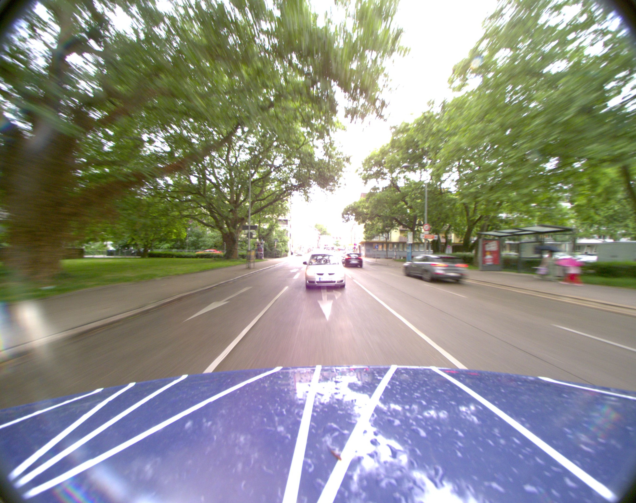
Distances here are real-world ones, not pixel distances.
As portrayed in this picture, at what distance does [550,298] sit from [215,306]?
37.8 feet

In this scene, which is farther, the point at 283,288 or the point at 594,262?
the point at 594,262

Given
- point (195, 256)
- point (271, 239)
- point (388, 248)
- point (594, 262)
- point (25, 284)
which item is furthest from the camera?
point (388, 248)

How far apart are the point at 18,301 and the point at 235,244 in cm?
1988

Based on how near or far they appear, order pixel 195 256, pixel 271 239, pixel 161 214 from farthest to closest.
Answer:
1. pixel 271 239
2. pixel 195 256
3. pixel 161 214

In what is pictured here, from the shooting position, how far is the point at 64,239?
777 cm

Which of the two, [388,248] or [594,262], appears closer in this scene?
[594,262]

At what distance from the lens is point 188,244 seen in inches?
1785

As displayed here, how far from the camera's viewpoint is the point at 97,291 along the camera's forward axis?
7.78m

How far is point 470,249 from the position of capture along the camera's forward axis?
96.0 ft

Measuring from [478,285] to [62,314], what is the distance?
51.8 feet

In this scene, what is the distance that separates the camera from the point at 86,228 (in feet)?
26.9

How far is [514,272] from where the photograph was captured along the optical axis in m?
15.5

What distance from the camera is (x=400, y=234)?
2101 inches

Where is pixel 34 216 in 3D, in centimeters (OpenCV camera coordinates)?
(-959, -128, 752)

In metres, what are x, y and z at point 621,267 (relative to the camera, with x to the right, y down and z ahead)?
(14.92, 0.67, 11.01)

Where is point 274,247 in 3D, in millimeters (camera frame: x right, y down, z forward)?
(-9038, -1240, 44722)

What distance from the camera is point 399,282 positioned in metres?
11.7

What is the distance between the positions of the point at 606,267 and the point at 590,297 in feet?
22.4

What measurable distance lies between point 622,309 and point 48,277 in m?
18.1

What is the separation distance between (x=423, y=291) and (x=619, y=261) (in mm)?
12672

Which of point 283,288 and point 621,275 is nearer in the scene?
point 283,288

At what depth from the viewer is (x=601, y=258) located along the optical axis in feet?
43.1
